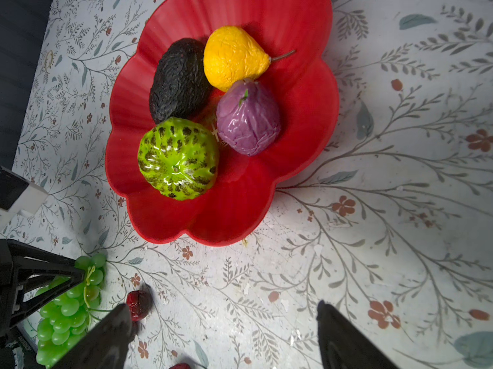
<question>Tell me whether the purple round fruit located at (248, 112) or the red flower-shaped fruit bowl located at (287, 25) is closer to the end effector's fingertips. Tell me briefly.</question>
<answer>That would be the purple round fruit.</answer>
<question>how far in front of the tool tip is the avocado located at (181, 90), along the approach
Tell me briefly.</question>
<answer>Approx. 7.0 inches.</answer>
<question>Please give the horizontal and the vertical move that line up the jaws with the avocado located at (181, 90). Tell me briefly.</question>
<answer>Shift 1.6 inches left and 2.9 inches up.</answer>
